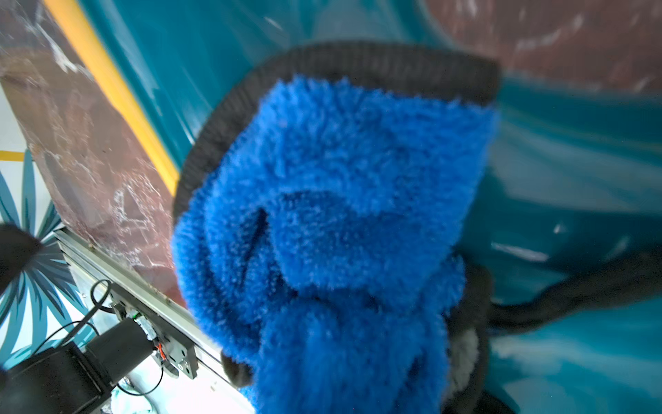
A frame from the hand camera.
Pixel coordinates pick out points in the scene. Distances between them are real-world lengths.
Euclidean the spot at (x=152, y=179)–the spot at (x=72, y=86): 12 cm
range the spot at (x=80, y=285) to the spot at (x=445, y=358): 73 cm
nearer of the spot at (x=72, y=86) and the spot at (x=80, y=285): the spot at (x=72, y=86)
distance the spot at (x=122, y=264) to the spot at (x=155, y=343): 12 cm
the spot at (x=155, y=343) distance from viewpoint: 34 cm
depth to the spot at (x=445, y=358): 6 cm
